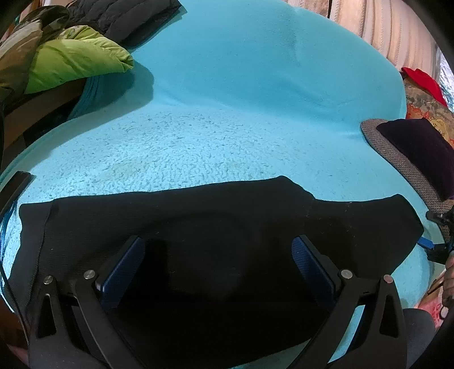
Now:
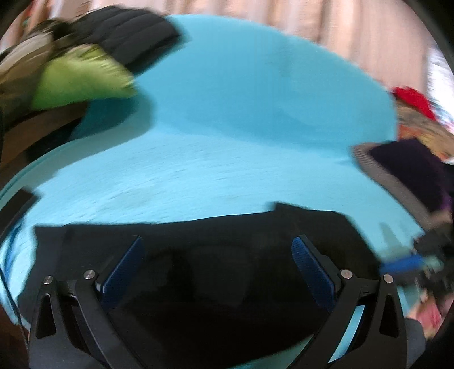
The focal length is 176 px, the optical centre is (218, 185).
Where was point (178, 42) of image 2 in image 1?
[174, 14]
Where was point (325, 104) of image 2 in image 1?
[331, 76]
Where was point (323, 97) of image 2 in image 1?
[329, 68]
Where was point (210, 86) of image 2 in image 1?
[209, 56]
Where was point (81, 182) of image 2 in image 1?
[75, 158]
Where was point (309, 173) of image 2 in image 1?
[315, 143]
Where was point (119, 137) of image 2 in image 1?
[116, 112]
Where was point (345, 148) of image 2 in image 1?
[353, 122]
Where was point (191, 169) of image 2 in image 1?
[189, 137]
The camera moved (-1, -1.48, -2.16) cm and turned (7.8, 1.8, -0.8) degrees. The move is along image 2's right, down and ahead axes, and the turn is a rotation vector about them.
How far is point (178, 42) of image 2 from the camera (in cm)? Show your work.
Match in image 1: (174, 14)
Lens distortion: too large to triangulate
Depth ~ 43.1 cm
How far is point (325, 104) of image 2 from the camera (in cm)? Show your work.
Match in image 1: (331, 76)
Lens distortion: too large to triangulate
Depth ~ 53.8 cm
